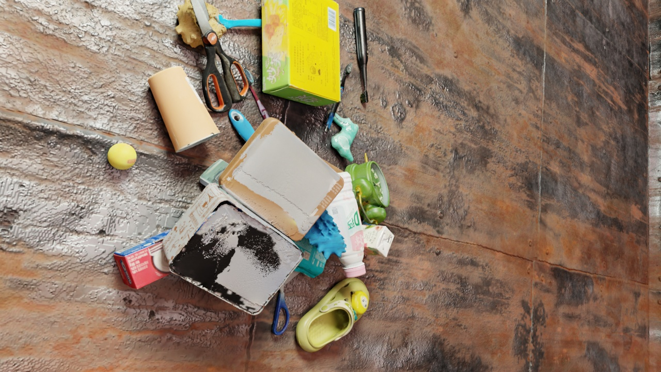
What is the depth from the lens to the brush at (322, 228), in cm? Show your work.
Edge pixels: (233, 108), (329, 256)
Physical size across the view ≈ 31.1 cm
Apparent size = √((329 - 233)² + (256 - 108)²) = 176 px
Focal length ≈ 470 px
Distance from the camera = focal length · physical size / apparent size = 470 · 31.1 / 176 = 83.1 cm
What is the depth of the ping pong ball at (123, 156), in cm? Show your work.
Edge pixels: (107, 156), (137, 156)
Physical size across the view ≈ 4.5 cm
Apparent size = 137 - 107 = 30 px
Distance from the camera = focal length · physical size / apparent size = 470 · 4.5 / 30 = 70.5 cm
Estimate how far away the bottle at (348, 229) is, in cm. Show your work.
Edge pixels: (338, 172), (364, 274)
Physical size across the view ≈ 20.0 cm
Apparent size = √((364 - 338)² + (274 - 172)²) = 105 px
Distance from the camera = focal length · physical size / apparent size = 470 · 20.0 / 105 = 89.5 cm
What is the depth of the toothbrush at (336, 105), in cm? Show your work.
Edge pixels: (350, 63), (325, 131)
Physical size across the view ≈ 15.4 cm
Apparent size = √((350 - 325)² + (131 - 63)²) = 72 px
Distance from the camera = focal length · physical size / apparent size = 470 · 15.4 / 72 = 100.5 cm
